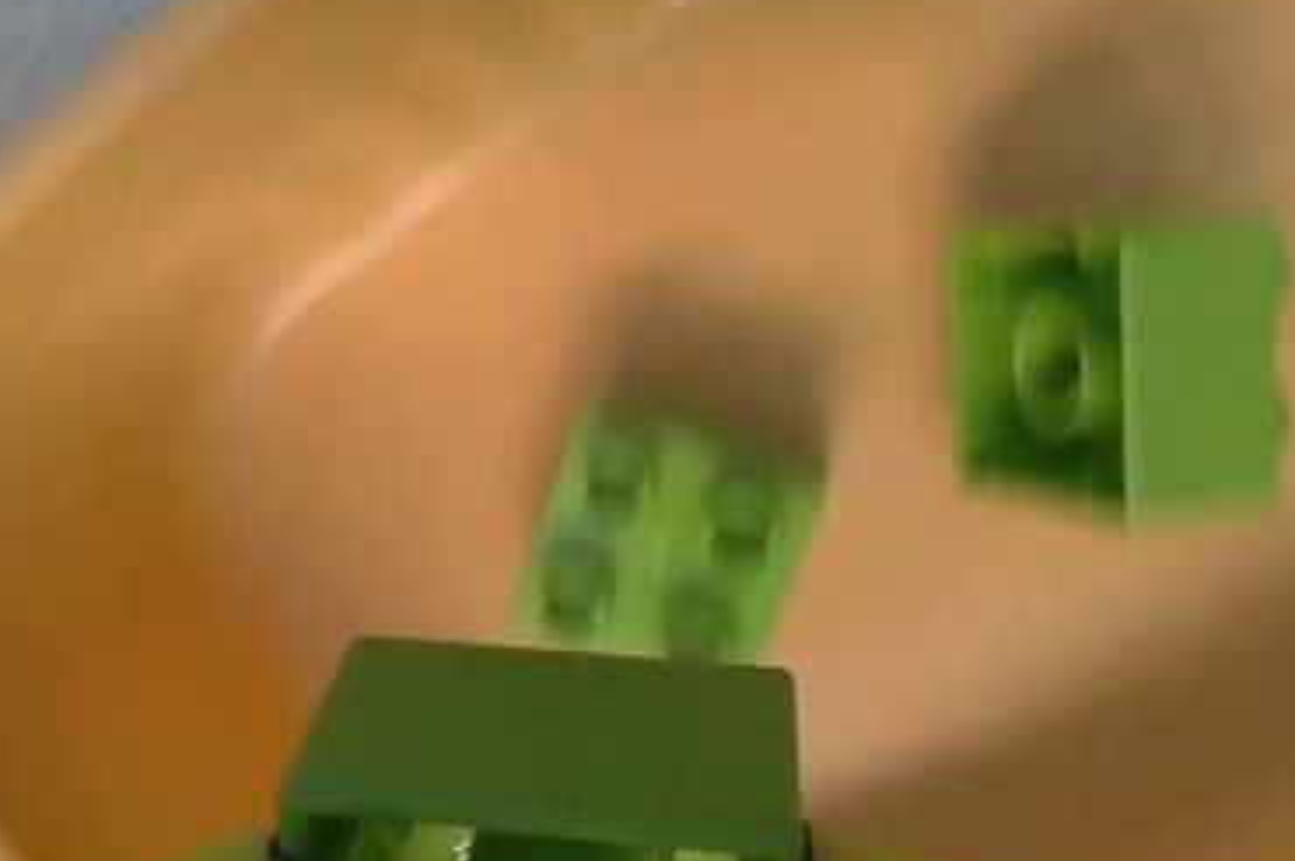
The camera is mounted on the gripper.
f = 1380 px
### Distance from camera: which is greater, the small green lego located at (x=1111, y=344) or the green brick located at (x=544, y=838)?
small green lego

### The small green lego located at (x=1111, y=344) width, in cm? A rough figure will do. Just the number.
4

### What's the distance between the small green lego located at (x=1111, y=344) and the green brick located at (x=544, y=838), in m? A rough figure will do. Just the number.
0.09

